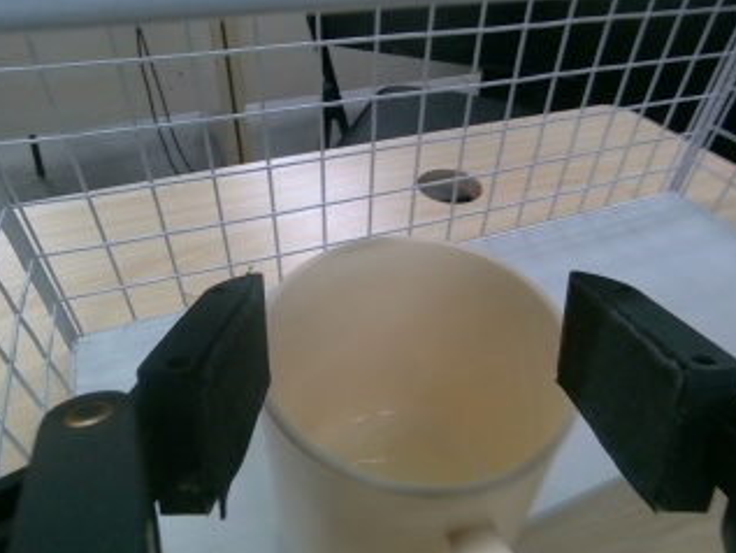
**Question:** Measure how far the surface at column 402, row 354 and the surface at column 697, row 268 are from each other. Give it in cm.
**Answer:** roughly 22.3 centimeters

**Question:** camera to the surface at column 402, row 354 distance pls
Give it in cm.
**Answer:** roughly 18.6 centimeters

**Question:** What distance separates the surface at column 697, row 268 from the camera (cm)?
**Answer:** roughly 30.3 centimeters

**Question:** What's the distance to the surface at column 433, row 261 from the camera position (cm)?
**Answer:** roughly 16.1 centimeters

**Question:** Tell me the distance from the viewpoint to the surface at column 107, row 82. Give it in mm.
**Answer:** roughly 1652 millimeters

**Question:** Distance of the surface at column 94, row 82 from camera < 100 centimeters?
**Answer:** no

